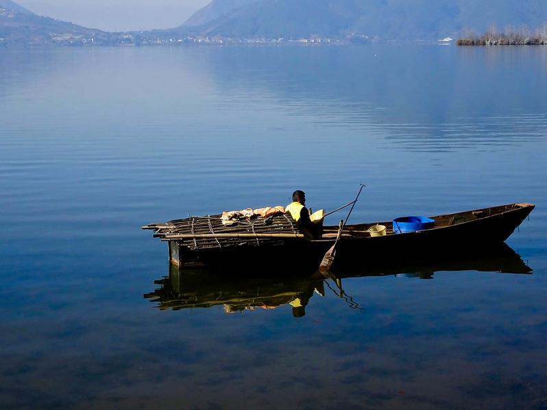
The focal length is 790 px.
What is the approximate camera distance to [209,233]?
43.9 ft

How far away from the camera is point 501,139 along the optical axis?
28.5m

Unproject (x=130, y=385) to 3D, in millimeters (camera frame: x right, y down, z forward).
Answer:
(-1739, 2195, 9567)

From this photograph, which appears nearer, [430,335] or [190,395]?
[190,395]

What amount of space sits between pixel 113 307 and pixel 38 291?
5.06 ft

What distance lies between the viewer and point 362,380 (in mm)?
9724

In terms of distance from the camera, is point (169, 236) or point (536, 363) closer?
point (536, 363)

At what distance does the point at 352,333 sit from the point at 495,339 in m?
1.97

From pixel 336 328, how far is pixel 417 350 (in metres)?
1.38

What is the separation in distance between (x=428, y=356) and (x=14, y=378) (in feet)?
17.3

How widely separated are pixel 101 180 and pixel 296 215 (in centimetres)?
942

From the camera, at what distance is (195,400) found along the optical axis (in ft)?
30.2

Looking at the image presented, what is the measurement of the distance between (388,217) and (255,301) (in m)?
5.84

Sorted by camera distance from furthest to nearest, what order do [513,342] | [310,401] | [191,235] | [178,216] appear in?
[178,216] → [191,235] → [513,342] → [310,401]

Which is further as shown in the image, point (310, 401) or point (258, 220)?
point (258, 220)

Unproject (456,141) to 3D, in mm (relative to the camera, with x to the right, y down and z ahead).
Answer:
(6474, -2239, 28028)

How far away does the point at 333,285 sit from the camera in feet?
44.0

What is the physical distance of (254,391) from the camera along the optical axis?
941 centimetres

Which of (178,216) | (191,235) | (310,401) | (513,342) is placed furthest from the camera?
(178,216)

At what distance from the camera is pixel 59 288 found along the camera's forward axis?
13.1 meters

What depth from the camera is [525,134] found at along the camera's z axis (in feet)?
96.6

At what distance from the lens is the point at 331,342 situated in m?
10.9

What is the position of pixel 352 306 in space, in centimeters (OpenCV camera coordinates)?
(124, 160, 1244)
